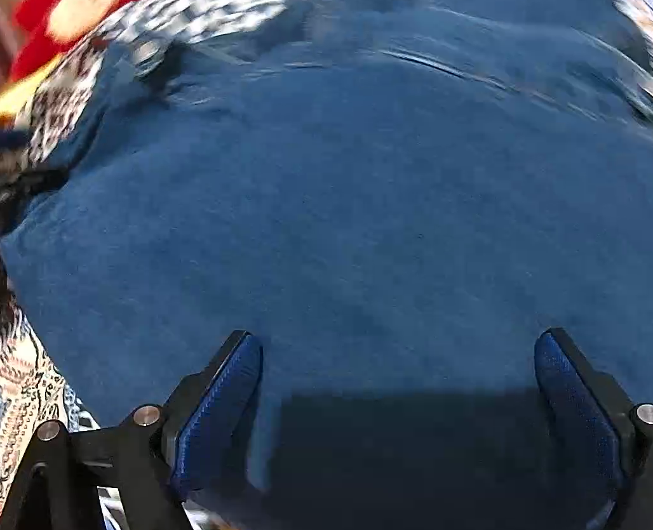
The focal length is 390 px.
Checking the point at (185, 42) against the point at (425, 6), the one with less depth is the point at (425, 6).
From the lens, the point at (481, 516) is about 4 in away.
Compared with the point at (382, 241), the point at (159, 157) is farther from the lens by 2 in.
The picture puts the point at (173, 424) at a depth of 3 in.
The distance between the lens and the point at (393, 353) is 5 in.
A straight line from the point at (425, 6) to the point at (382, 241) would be 6 in long.
